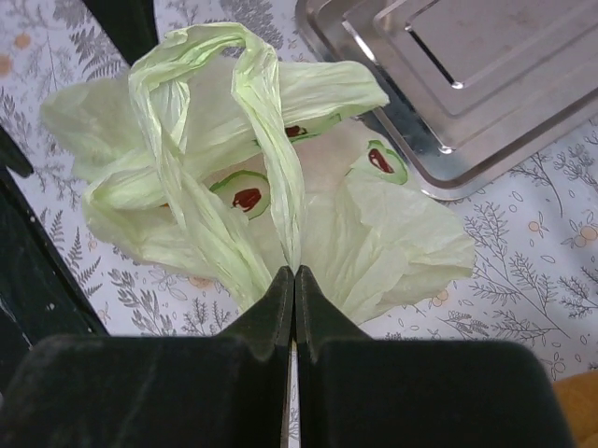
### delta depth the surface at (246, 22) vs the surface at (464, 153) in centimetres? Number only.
5.6

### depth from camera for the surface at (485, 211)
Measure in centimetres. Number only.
32.0

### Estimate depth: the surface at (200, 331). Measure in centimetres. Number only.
35.1

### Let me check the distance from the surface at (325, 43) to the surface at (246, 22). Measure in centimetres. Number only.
9.1

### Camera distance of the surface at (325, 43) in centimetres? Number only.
36.2

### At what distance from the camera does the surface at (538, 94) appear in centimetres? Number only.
32.3

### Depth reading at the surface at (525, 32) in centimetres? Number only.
33.1

